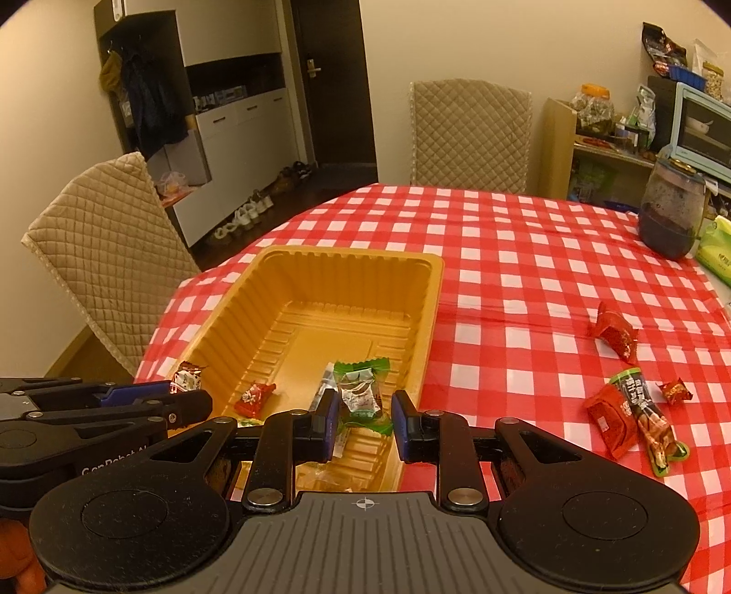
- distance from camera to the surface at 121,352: 706 millimetres
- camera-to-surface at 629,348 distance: 286 millimetres
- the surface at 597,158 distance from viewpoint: 1053 millimetres
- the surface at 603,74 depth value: 816 millimetres
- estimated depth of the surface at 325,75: 2563 millimetres
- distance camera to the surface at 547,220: 524 millimetres
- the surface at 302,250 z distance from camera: 381 millimetres
